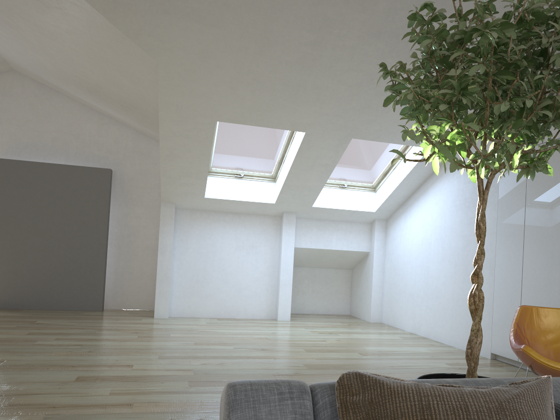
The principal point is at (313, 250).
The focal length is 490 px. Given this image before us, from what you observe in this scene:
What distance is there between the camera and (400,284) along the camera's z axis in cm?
751

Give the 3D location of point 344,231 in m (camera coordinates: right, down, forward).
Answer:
(0.51, -0.31, 8.10)

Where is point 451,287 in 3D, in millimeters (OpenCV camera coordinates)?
(1750, 478, 6161)

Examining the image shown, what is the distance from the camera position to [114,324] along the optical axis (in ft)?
20.9

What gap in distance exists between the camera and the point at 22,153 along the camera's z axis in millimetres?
7591

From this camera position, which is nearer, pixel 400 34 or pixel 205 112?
pixel 400 34

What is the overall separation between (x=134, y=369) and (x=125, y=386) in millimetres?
543

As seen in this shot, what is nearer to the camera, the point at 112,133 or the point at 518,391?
the point at 518,391

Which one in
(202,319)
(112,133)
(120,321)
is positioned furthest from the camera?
(112,133)

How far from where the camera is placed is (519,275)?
195 inches

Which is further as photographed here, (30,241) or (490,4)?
(30,241)

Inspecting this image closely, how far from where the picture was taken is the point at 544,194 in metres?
4.68

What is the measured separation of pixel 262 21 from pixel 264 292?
443 cm

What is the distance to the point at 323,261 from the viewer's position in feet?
28.0

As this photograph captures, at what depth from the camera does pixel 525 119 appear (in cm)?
160

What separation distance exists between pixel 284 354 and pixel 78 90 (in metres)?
5.06

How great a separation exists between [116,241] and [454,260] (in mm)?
5339

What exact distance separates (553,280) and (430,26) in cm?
345

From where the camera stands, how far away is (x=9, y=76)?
7547 millimetres

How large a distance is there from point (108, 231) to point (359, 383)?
742cm

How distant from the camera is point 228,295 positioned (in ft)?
24.9

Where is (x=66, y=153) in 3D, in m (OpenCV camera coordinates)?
(-3.95, -1.54, 7.75)

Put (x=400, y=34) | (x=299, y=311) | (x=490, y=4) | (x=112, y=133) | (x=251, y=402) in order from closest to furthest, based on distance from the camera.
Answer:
(x=251, y=402)
(x=490, y=4)
(x=400, y=34)
(x=112, y=133)
(x=299, y=311)
